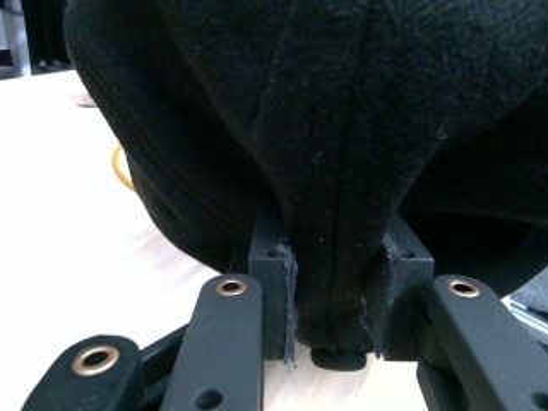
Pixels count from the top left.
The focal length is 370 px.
Give a pixel on the hat, and its distance along the optical axis in centimeters. Return JSON.

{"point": [374, 129], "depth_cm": 6.2}

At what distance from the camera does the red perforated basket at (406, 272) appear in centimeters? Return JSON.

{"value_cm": null}

How far does the point at (502, 59) sit from the point at (60, 76) in centimeters? Return JSON.

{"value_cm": 56.9}

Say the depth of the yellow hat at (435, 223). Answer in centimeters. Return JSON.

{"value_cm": null}

